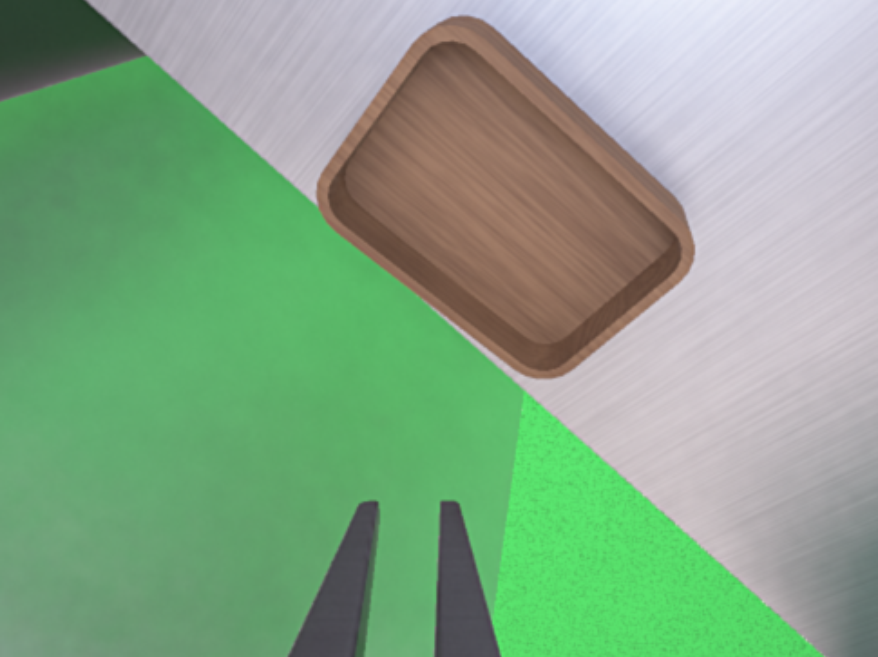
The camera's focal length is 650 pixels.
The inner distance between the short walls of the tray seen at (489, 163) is 11 cm.
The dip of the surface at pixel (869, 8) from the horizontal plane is 0°.
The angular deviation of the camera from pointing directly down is 34°.
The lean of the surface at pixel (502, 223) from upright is 90°.
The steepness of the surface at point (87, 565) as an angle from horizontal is 90°.
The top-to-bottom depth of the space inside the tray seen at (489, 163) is 2 cm.
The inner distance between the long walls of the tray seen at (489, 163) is 8 cm.
